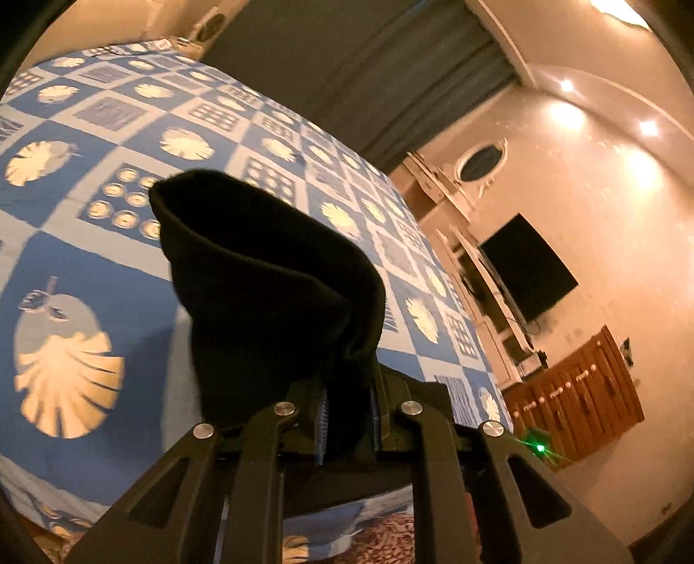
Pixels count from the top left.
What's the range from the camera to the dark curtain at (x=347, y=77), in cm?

~215.3 cm.

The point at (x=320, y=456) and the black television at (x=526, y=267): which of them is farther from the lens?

The black television at (x=526, y=267).

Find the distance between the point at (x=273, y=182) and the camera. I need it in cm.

~56.8 cm.

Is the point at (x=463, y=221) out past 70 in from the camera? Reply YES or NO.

YES.

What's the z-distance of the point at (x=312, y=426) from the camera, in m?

~0.072 m.

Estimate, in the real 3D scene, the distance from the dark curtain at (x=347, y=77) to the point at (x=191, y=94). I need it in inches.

~91.5 in.

